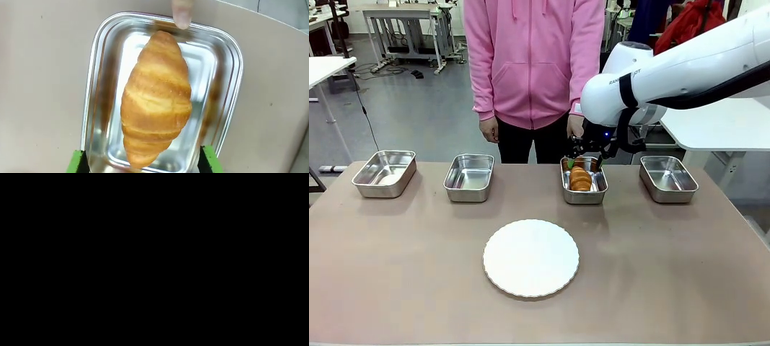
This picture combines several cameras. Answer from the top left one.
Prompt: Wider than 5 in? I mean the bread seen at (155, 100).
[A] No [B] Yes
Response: [A] No

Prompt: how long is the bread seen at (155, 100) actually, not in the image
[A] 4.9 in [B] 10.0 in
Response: [A] 4.9 in

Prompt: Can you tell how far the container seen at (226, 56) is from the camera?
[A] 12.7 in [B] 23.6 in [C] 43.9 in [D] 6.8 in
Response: [D] 6.8 in

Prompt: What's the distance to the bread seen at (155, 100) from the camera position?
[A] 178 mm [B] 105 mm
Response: [A] 178 mm

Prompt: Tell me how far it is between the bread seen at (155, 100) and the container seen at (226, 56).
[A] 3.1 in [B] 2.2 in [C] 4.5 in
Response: [A] 3.1 in

